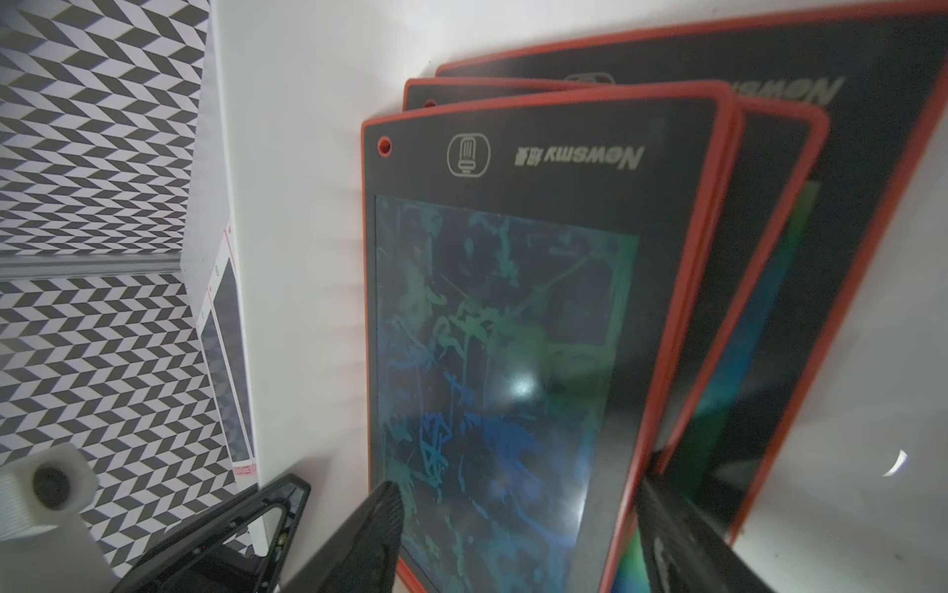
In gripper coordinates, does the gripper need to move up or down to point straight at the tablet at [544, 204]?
up
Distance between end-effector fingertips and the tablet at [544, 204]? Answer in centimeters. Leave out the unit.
7.6
